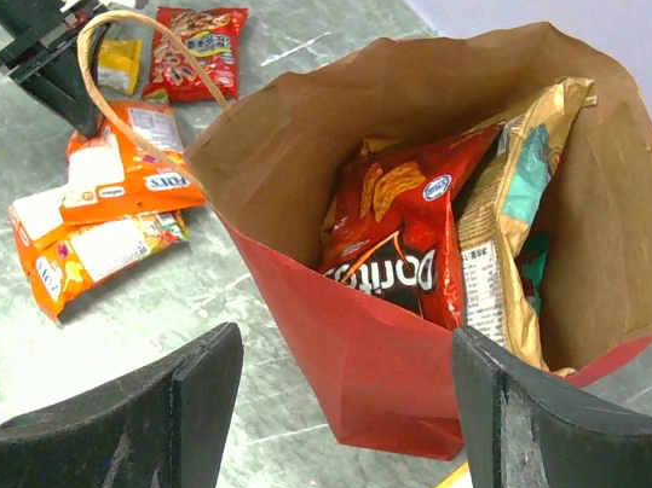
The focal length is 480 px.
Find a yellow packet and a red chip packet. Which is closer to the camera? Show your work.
Yellow packet: pixel (120, 54), depth ≈ 55.7 cm
Red chip packet: pixel (392, 248), depth ≈ 37.0 cm
Comparison: 37.0 < 55.7
Answer: red chip packet
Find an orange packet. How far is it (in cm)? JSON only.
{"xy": [67, 260], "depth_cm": 46.1}
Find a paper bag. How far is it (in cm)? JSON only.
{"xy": [373, 360], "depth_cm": 29.5}
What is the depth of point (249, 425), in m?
0.462
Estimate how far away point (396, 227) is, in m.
0.387
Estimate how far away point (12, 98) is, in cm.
55.2
